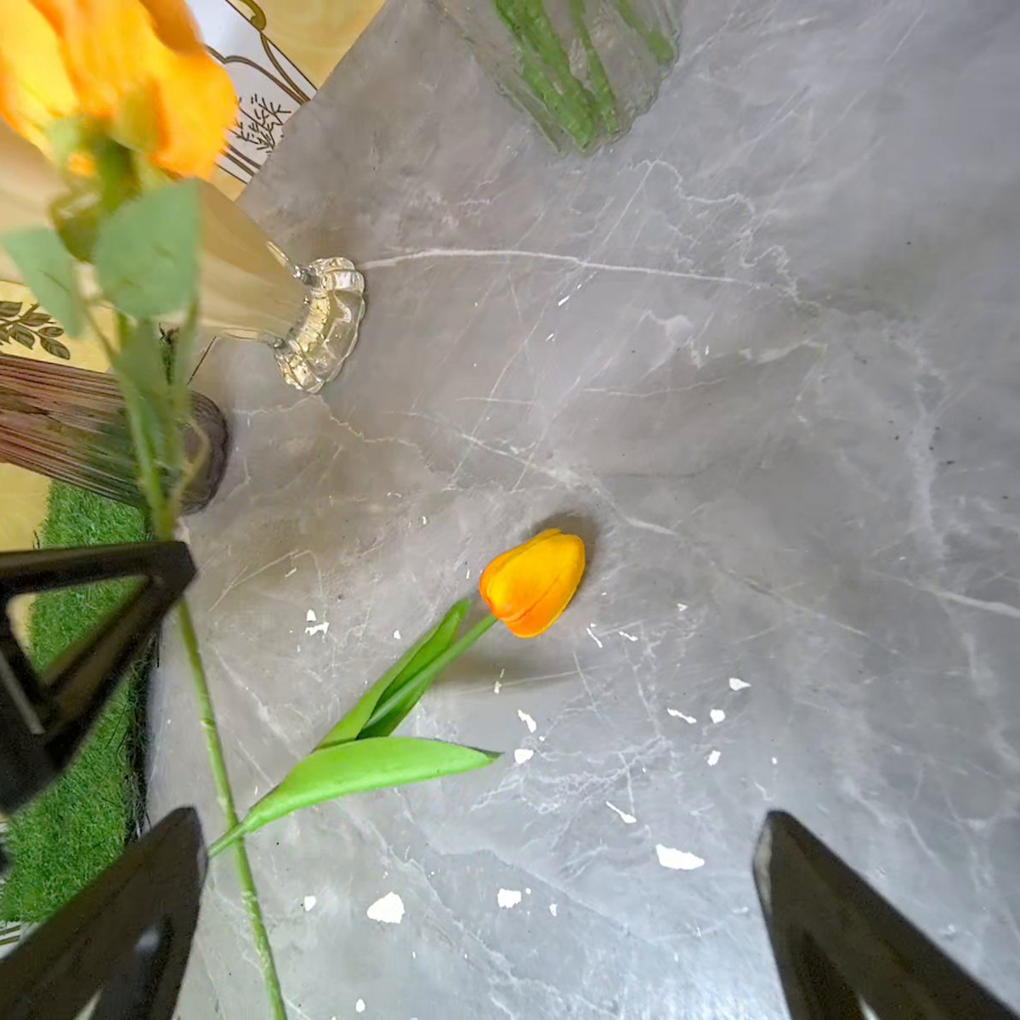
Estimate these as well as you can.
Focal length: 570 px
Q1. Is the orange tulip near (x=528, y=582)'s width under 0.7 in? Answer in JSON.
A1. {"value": false}

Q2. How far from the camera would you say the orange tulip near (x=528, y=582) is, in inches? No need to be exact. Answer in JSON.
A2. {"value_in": 9}

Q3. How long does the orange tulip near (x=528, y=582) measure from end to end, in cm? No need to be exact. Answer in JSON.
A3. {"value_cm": 5}

